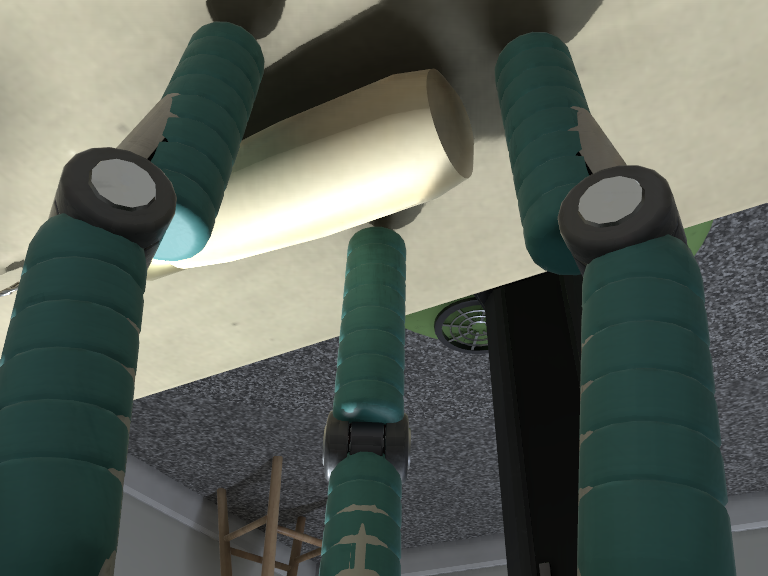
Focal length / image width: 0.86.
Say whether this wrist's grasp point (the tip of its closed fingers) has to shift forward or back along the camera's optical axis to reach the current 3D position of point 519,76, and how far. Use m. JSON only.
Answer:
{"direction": "back", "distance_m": 0.017}

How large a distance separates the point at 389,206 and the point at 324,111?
21 mm

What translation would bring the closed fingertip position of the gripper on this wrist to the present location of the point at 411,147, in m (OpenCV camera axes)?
(0.006, -0.001, -0.012)

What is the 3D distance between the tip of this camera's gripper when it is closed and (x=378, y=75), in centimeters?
2.0

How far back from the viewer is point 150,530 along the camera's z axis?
1.909 m

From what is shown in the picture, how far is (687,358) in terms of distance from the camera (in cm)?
6.9

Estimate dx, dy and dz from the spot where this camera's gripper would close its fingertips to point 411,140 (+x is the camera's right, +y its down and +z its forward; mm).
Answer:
(6, -2, -12)

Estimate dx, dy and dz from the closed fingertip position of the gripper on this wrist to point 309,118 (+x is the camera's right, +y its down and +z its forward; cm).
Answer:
(-1.3, -0.9, -0.2)

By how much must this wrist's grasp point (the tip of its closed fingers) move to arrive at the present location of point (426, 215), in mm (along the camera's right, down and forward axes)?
(12, 6, 33)

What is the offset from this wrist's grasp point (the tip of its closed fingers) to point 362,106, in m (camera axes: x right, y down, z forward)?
(-0.002, -0.009, -0.008)

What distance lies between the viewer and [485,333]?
1024 millimetres

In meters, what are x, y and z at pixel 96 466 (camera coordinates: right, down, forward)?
(-0.028, 0.017, 0.065)

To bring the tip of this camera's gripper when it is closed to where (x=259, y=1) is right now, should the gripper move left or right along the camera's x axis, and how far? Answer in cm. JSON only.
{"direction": "left", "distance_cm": 2.1}

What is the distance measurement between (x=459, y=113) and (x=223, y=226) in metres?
0.052

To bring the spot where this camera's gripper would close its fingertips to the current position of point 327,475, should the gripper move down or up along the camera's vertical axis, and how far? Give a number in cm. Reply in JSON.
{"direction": "down", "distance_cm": 5.9}

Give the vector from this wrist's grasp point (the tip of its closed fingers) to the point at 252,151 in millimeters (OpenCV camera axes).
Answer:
(-24, -3, 2)

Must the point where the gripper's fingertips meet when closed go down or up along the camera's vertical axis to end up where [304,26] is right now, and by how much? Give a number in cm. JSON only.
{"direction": "up", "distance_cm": 2.6}

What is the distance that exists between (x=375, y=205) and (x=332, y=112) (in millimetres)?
19

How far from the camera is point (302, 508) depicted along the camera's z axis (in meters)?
2.160

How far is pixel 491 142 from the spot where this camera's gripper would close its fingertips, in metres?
0.031
